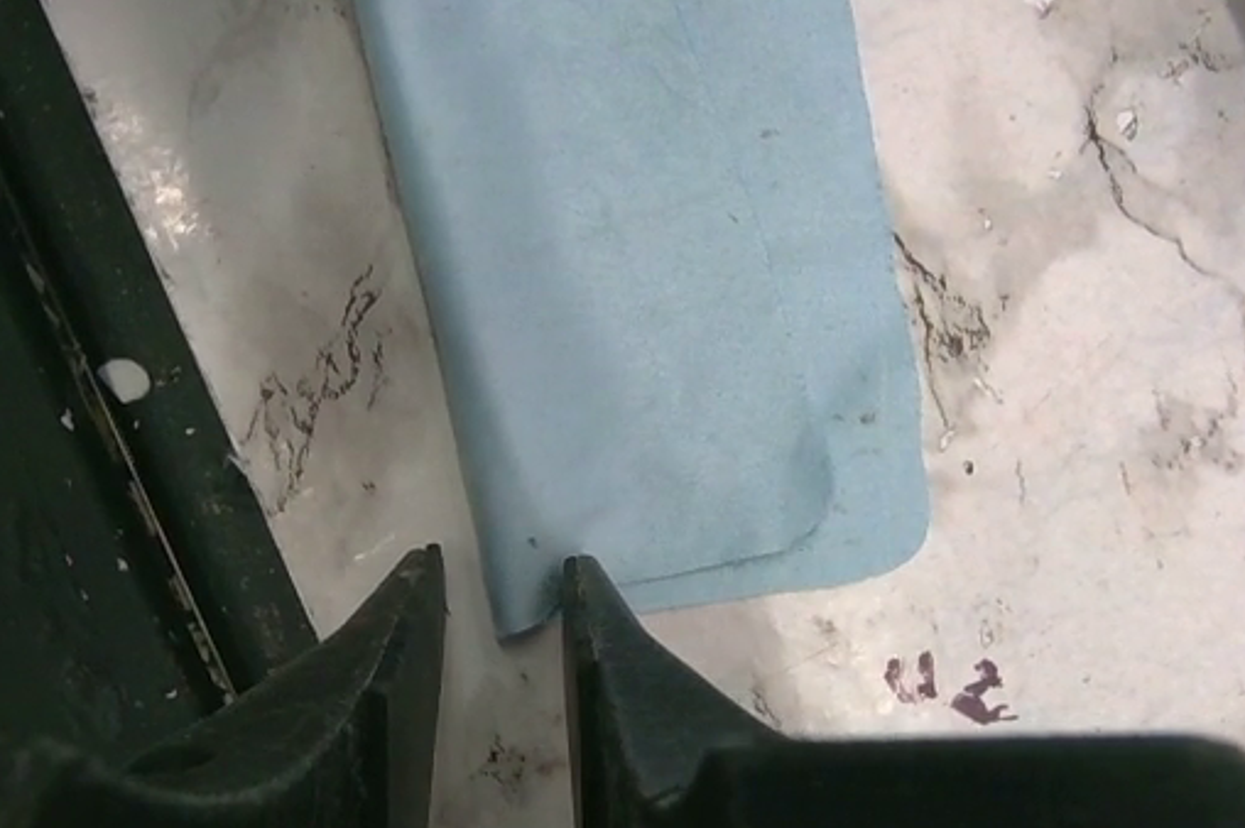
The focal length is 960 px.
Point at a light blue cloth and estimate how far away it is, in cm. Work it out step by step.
Location: (616, 55)
Opposite edges: (417, 253), (875, 172)
Apparent span = sqrt((875 - 417)^2 + (253 - 172)^2) = 465 px
Real span: about 7.5 cm
Depth = focal length * real span / apparent span = 960 * 7.5 / 465 = 15.5 cm
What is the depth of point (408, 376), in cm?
15.4
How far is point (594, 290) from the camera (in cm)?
15.4
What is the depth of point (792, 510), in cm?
15.3
